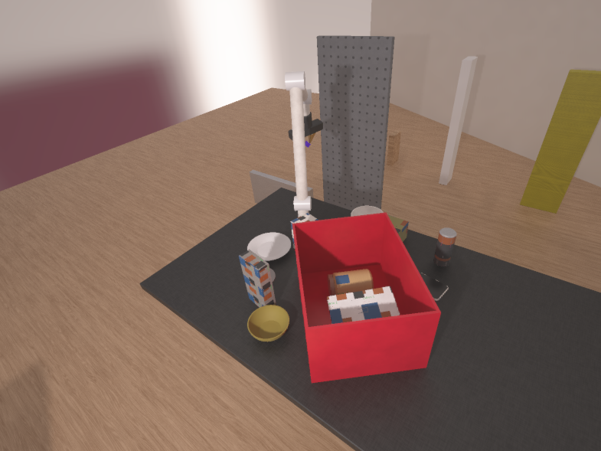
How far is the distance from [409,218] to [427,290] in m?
2.13

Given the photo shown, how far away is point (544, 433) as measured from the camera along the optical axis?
0.72 m

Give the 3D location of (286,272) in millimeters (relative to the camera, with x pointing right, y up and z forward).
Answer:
(-49, -167, 1181)

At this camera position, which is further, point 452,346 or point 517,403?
point 452,346

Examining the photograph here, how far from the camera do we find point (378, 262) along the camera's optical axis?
1.17 m

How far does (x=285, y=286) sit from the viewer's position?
1.12 m

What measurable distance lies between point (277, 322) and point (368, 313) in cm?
30.1

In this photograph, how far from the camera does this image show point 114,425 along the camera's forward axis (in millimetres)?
1629

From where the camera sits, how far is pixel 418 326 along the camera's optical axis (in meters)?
0.75

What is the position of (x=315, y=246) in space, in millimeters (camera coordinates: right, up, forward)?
(48, -72, 1097)

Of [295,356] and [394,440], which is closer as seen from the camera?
[394,440]

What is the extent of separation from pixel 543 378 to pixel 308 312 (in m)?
0.62

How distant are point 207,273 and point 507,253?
2173mm

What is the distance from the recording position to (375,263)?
3.824 ft

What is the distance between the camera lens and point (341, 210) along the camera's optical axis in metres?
1.47

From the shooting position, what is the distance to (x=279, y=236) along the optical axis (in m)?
1.32

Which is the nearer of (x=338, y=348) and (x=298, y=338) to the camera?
(x=338, y=348)
